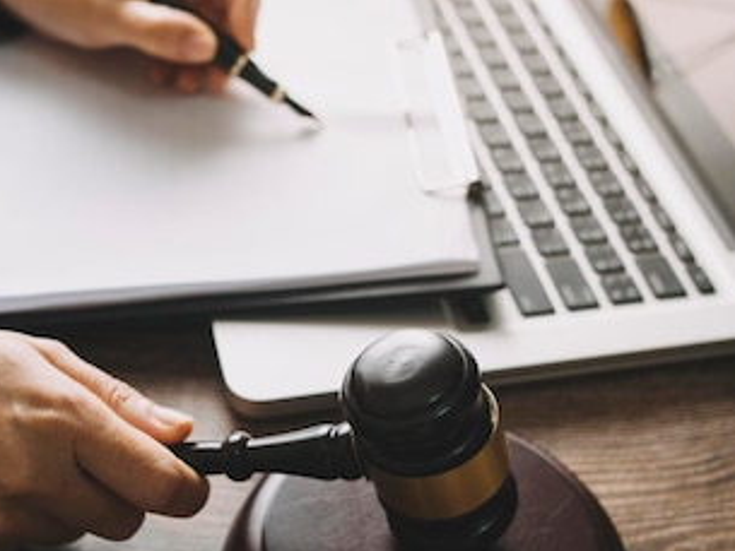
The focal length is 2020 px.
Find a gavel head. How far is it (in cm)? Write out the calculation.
Pixel: (430, 441)
Opposite edges: (389, 335), (471, 549)
Span in the image = √((471 - 389)² + (549 - 335)²) = 229 px
Actual span ≈ 5.5 cm
Depth = focal length · actual span / span in the image = 2020 · 5.5 / 229 = 48.5 cm
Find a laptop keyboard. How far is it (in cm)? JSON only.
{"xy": [550, 155], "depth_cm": 63.7}
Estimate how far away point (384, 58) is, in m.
0.681
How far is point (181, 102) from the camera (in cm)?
67.4
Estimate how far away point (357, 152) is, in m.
0.638
